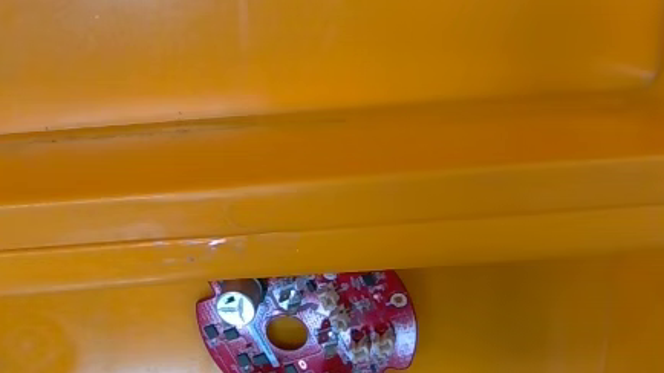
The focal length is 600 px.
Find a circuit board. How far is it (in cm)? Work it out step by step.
Pixel: (355, 330)
Edge pixels: (210, 353), (416, 336)
Size in pixels = √((416 - 210)² + (353 - 336)²) = 207 px
Real size ≈ 8.8 cm
Distance from the camera = focal length × real size / size in pixels = 600 × 8.8 / 207 = 25.5 cm
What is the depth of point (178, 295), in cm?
25.4
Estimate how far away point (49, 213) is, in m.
0.174
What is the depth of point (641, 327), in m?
0.238
